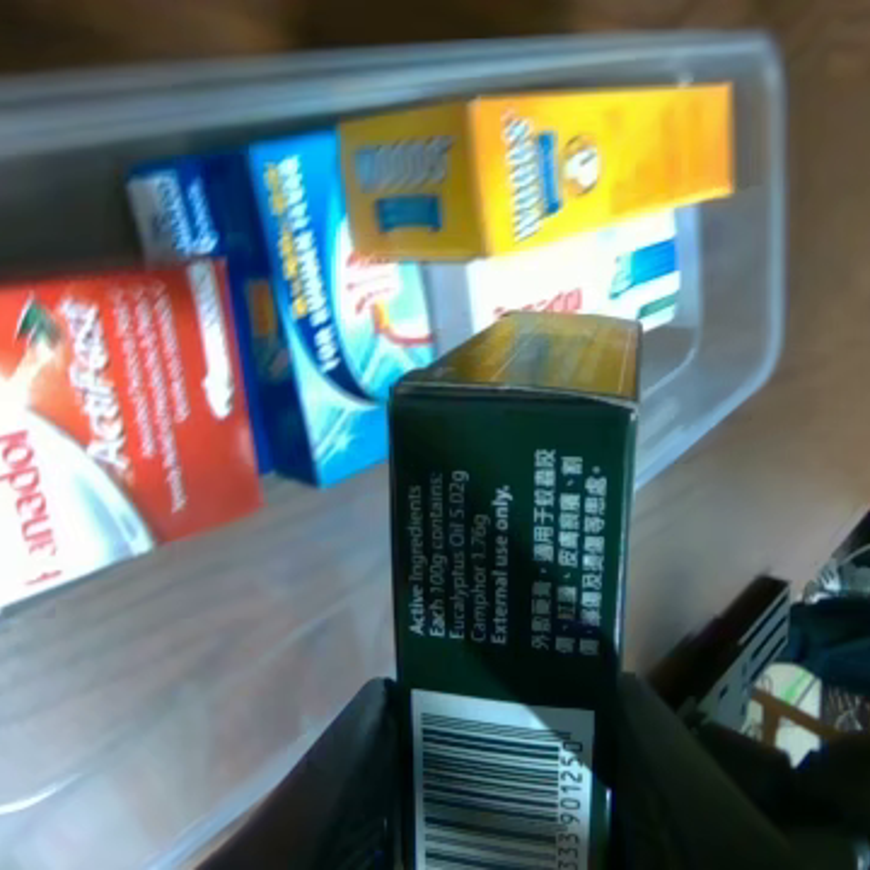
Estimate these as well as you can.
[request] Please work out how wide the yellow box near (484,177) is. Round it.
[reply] Approx. 4 cm.
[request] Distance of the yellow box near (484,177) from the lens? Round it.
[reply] Approx. 20 cm.
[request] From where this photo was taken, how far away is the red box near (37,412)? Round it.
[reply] Approx. 17 cm.
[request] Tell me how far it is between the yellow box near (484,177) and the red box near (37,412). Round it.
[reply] Approx. 12 cm.
